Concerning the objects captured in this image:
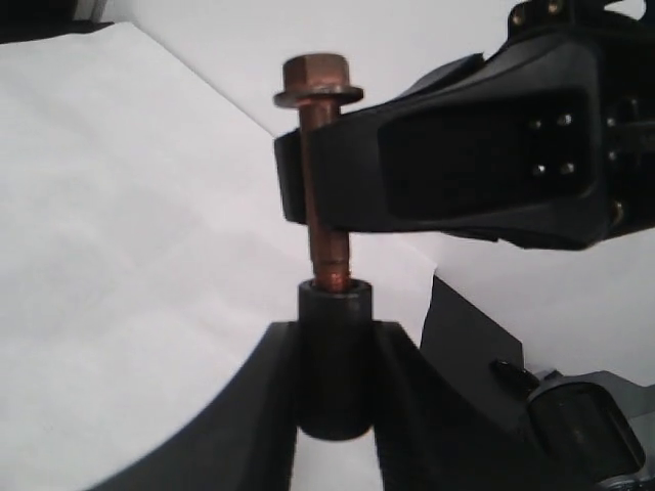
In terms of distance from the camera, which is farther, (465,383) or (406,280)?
(406,280)

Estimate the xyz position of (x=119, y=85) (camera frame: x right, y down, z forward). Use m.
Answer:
(-0.265, -0.175, 0.646)

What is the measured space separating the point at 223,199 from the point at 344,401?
517 millimetres

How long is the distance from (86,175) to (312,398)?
0.471m

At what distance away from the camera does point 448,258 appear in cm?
75.7

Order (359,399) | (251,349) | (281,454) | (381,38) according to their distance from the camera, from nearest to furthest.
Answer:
(281,454) < (359,399) < (251,349) < (381,38)

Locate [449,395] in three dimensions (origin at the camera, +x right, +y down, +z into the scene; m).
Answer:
(0.020, 0.028, 0.084)

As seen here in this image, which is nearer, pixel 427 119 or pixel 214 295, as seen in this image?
pixel 427 119

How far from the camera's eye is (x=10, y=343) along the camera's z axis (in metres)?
0.358

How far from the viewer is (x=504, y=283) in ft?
2.436

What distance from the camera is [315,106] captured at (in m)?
0.109

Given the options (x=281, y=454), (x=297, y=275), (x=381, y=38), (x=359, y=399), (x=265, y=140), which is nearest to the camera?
(x=281, y=454)

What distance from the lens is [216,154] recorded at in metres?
0.662

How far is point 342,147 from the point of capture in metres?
0.105

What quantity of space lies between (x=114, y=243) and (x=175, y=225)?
2.90 inches

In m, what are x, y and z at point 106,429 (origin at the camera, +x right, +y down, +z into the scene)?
(-0.154, 0.143, 0.354)

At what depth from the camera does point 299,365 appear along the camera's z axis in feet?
0.367

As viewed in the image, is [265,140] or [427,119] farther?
[265,140]

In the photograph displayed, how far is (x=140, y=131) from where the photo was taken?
0.606 metres

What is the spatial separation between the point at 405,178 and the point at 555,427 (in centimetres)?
39.0

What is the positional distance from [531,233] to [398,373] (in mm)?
47

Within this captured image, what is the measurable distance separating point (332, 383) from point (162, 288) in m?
0.387

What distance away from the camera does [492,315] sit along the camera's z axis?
2.531ft
